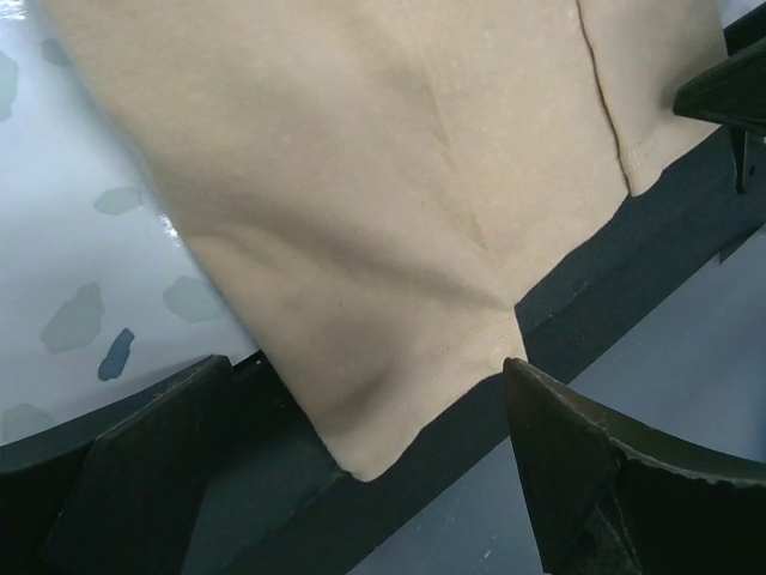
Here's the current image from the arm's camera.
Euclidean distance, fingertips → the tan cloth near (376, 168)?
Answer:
65 mm
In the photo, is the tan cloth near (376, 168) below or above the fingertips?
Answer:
above
